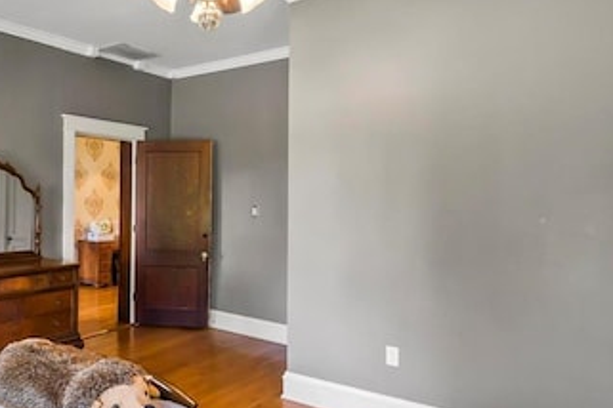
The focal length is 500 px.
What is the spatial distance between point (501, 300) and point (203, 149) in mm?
3176

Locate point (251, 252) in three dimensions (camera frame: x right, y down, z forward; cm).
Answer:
(-61, 50, 522)

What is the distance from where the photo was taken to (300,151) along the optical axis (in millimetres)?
3604

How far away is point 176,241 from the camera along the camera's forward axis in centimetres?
522

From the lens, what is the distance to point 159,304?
17.1 ft

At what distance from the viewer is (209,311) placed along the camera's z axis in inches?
211

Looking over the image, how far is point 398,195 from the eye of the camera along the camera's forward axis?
3.30 m

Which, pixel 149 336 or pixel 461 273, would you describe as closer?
pixel 461 273

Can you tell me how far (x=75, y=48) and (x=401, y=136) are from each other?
3.07 meters

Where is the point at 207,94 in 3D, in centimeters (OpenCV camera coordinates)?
(-112, -122, 545)

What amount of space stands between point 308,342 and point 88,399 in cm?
216

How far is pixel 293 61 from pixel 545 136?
5.18ft

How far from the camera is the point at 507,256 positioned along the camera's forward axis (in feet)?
10.00

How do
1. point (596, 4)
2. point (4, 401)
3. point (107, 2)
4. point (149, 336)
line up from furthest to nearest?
point (149, 336)
point (107, 2)
point (596, 4)
point (4, 401)

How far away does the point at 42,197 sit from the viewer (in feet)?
13.5

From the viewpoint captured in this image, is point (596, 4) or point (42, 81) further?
point (42, 81)

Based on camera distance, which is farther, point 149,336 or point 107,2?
point 149,336

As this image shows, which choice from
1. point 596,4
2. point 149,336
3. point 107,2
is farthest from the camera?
point 149,336

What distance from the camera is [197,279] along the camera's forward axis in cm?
523

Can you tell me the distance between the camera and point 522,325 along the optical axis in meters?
3.02

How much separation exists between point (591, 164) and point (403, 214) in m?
0.93

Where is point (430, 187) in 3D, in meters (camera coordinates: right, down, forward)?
(0.68, -0.10, 3.22)

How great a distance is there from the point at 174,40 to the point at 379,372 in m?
3.24
